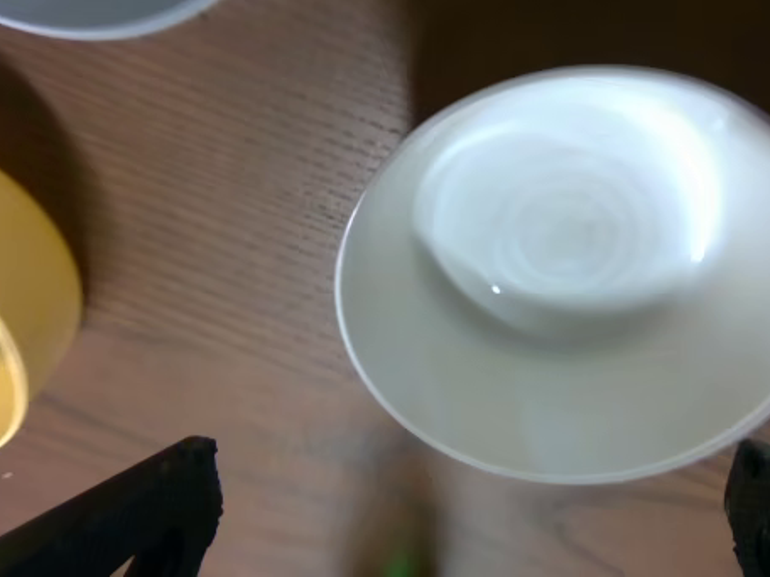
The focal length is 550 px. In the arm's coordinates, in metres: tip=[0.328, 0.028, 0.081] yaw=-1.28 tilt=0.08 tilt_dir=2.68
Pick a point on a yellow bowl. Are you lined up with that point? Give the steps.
Yellow bowl: at (0, 287)
Going straight down, the gripper lands at: (478, 239)
Offset right in the picture ≈ -0.133 m
Offset up in the picture ≈ -0.003 m
Picture right, in the arm's axes = (cos(yaw), sin(yaw)) = (cos(-1.28), sin(-1.28)) = (0.287, -0.958)
Picture up, in the arm's axes = (-sin(yaw), cos(yaw)) = (0.958, 0.287)
Move = offset right × picture right + offset up × picture up = -0.133 × (0.287, -0.958) + (-0.003) × (0.958, 0.287) = (-0.041, 0.127) m
Goal = tip + move = (0.328, 0.028) + (-0.041, 0.127) = (0.287, 0.155) m
Length of the move = √((-0.041)² + 0.127²) = 0.133 m
Lined up (within 0.02 m)? 0.133 ≥ 0.02, so no
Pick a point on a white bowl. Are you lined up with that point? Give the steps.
White bowl: at (590, 262)
Going straight down, the gripper lands at: (478, 239)
Offset right in the picture ≈ 0.036 m
Offset up in the picture ≈ -0.006 m
Picture right, in the arm's axes = (cos(yaw), sin(yaw)) = (cos(-1.28), sin(-1.28)) = (0.287, -0.958)
Picture up, in the arm's axes = (-sin(yaw), cos(yaw)) = (0.958, 0.287)
Move = offset right × picture right + offset up × picture up = 0.036 × (0.287, -0.958) + (-0.006) × (0.958, 0.287) = (0.005, -0.036) m
Goal = tip + move = (0.328, 0.028) + (0.005, -0.036) = (0.333, -0.008) m
Length of the move = √(0.005² + (-0.036)²) = 0.036 m
Lined up (within 0.02 m)? 0.036 ≥ 0.02, so no
